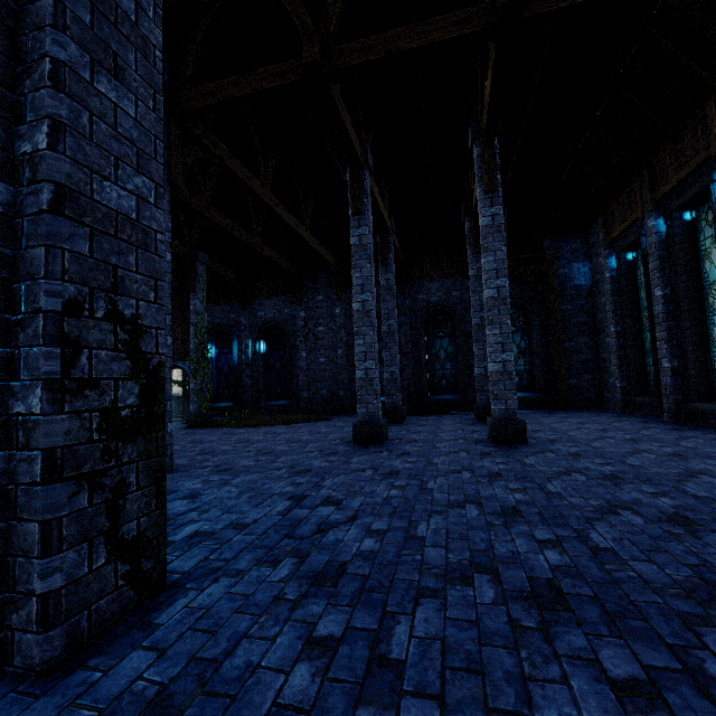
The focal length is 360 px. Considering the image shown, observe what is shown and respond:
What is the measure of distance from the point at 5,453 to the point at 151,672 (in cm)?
140

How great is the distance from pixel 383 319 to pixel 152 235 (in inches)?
401

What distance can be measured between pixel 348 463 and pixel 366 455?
2.29 feet

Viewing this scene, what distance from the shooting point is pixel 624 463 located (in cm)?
554

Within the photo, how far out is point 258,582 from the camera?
2650mm

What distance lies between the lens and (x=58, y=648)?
1.89 metres

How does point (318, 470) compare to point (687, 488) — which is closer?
point (687, 488)

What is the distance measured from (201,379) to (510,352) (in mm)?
11583

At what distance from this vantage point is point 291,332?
17453mm

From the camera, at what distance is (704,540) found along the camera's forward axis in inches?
117

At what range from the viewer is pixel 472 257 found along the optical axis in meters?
11.9

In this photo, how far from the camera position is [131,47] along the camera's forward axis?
2.59 meters

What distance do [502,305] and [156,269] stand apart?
6.94 m

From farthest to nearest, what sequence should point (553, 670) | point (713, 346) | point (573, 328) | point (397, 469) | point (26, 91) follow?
point (573, 328)
point (713, 346)
point (397, 469)
point (26, 91)
point (553, 670)

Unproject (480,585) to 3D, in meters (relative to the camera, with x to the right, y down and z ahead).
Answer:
(0.85, 1.58, 2.48)

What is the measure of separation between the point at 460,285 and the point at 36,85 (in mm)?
14978

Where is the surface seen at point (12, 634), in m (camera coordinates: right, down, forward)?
(-1.82, 1.46, 1.89)

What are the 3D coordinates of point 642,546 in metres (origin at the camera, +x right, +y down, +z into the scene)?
(2.32, 1.54, 2.92)

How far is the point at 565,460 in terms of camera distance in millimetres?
5930

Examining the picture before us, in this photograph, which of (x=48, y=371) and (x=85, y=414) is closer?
(x=48, y=371)

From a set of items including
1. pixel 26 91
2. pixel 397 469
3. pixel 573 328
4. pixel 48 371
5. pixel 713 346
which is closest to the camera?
pixel 48 371

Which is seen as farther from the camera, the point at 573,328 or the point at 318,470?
the point at 573,328

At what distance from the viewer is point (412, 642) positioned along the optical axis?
197 cm
